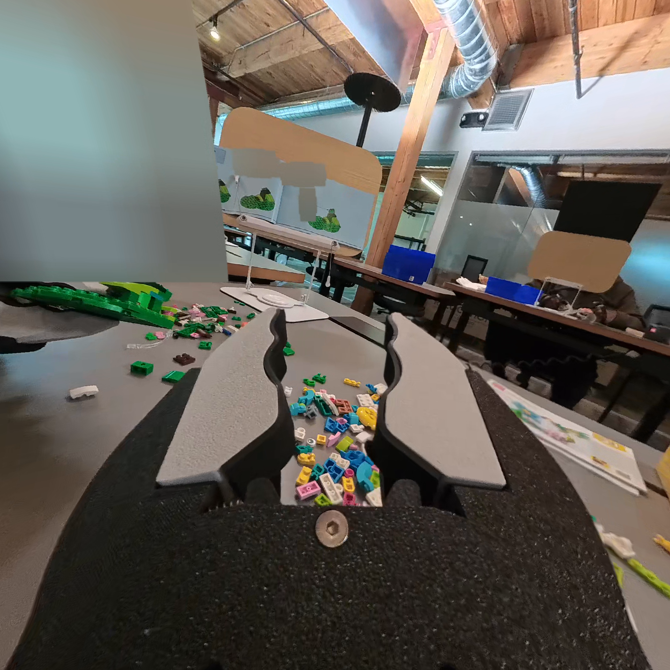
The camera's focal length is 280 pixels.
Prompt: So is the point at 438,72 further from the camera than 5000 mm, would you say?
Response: No

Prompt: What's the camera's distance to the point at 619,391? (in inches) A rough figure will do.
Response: 80 in

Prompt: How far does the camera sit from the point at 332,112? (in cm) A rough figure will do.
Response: 406 cm

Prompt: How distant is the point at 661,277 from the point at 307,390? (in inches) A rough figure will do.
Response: 155 in

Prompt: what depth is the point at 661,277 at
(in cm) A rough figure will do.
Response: 265 cm

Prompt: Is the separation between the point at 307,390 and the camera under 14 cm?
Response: No

